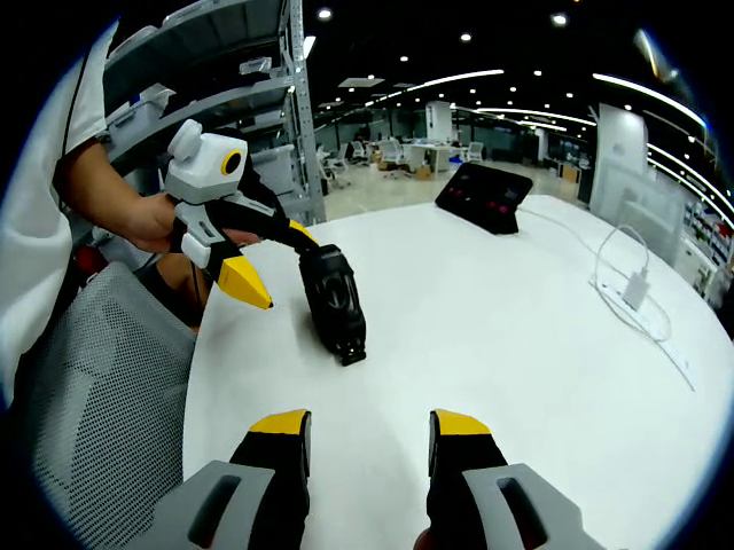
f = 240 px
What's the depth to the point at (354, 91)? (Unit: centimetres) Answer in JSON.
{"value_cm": 413.9}

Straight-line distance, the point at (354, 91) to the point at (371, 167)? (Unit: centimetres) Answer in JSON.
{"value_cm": 210.8}

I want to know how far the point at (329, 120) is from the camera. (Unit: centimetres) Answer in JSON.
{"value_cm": 477.8}

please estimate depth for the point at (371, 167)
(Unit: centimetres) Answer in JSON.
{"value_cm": 450.0}

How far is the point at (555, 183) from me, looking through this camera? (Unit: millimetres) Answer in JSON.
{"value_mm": 3455}

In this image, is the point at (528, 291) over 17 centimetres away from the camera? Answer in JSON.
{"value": true}

